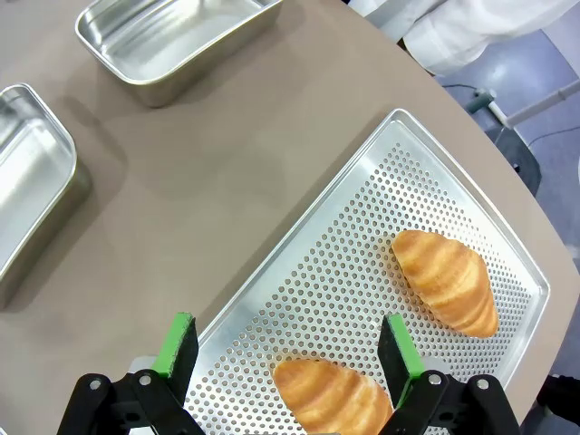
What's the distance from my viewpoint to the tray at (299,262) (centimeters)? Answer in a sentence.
The z-distance from the camera to the tray at (299,262) is 26.8 centimeters.
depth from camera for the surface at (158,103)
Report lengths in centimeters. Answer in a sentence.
Measured from the camera, the surface at (158,103) is 25.2 centimeters away.
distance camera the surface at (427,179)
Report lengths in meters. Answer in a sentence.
The surface at (427,179) appears at a camera distance of 0.307 meters.
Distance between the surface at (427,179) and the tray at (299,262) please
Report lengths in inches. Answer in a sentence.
The real-world distance between the surface at (427,179) and the tray at (299,262) is approximately 6.1 inches.
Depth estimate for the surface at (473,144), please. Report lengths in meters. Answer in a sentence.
Relative to the camera, the surface at (473,144) sits at a depth of 0.332 meters.
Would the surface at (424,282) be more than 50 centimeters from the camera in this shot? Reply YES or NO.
NO
